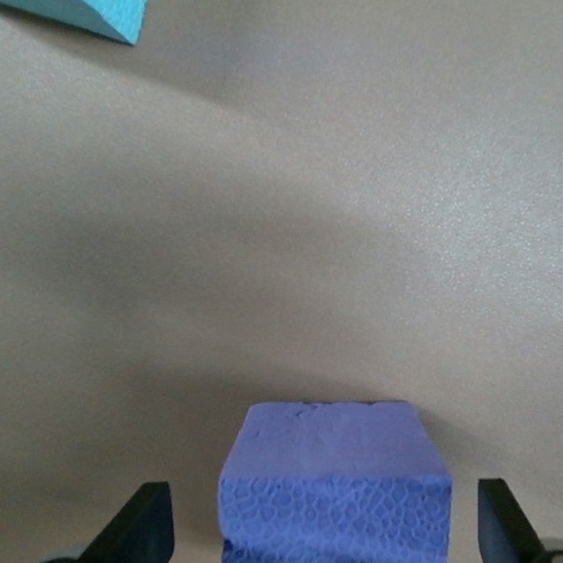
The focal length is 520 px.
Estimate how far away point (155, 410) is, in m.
0.186
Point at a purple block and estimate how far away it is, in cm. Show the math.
Location: (337, 489)
Endpoints: (220, 511), (449, 511)
Span in pixels = 449 - 220 = 229 px
True span ≈ 5.9 cm
Distance from the camera = focal length · true span / span in pixels = 520 · 5.9 / 229 = 13.4 cm
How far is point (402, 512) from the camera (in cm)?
13.5
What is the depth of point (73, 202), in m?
0.174
